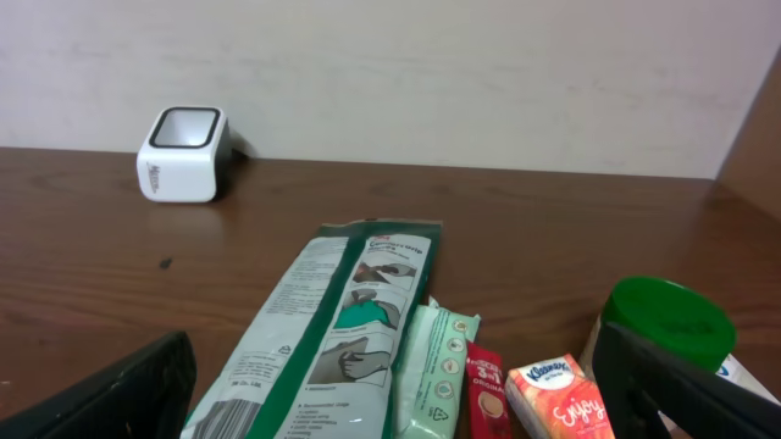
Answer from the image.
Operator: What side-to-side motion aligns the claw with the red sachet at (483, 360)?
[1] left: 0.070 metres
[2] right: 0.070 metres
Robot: 2
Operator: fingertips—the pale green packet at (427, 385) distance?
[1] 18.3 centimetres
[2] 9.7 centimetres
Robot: 1
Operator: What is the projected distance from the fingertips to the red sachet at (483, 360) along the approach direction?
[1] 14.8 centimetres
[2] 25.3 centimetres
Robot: 1
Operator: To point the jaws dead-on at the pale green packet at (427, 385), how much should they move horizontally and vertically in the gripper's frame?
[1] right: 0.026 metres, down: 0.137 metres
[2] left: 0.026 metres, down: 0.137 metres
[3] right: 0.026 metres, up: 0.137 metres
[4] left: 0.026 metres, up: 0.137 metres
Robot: 1
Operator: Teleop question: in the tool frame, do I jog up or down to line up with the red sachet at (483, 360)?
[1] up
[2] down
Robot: 2
